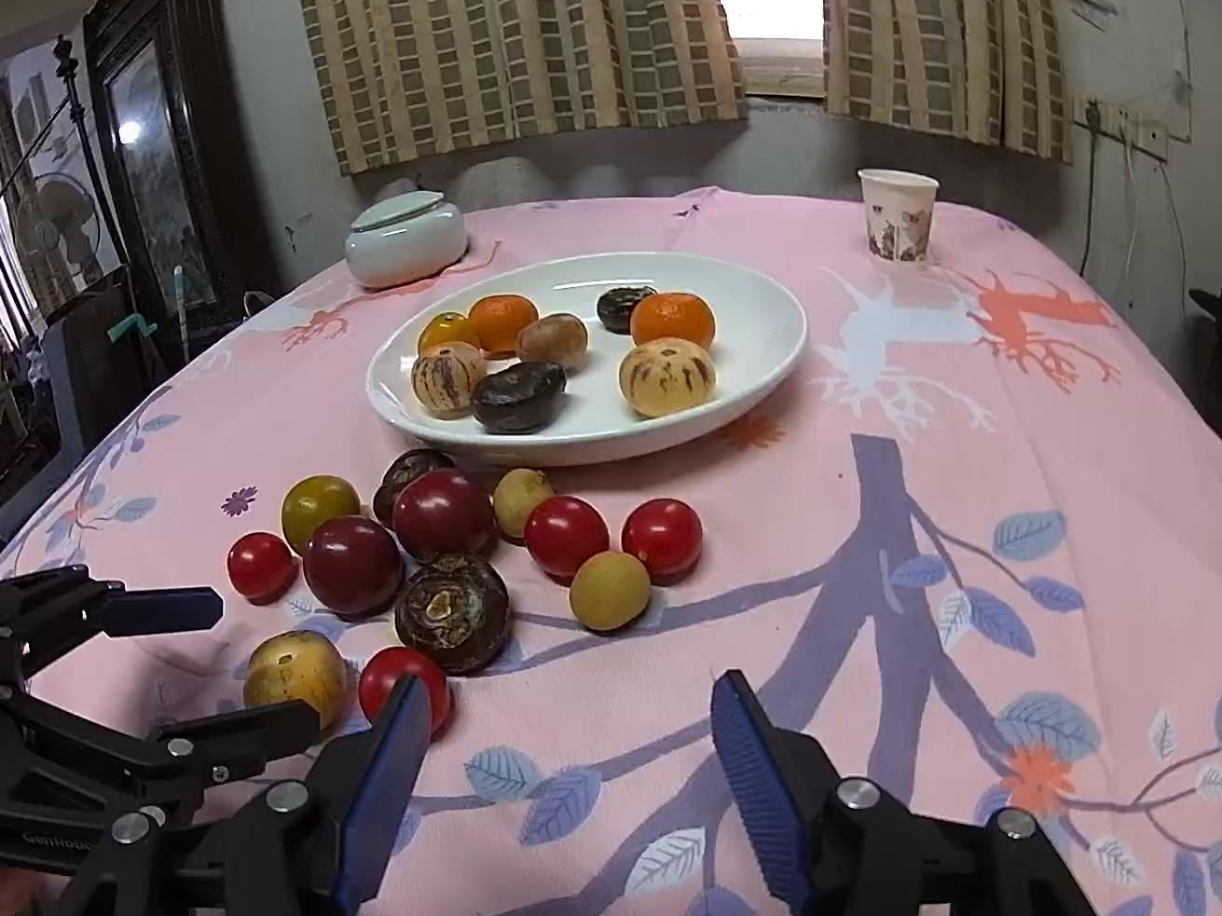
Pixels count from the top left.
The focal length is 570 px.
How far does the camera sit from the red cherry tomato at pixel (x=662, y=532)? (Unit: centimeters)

Approximately 20.0 cm.

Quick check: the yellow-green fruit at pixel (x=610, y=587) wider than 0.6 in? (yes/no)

Yes

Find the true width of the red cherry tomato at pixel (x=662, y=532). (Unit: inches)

Somewhere near 1.1 in.

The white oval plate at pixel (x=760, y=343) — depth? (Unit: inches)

12.1 in.

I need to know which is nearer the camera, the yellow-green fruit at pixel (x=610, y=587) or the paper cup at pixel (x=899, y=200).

The yellow-green fruit is nearer.

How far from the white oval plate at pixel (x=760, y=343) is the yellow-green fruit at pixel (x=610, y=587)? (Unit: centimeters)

20.0 cm or so.

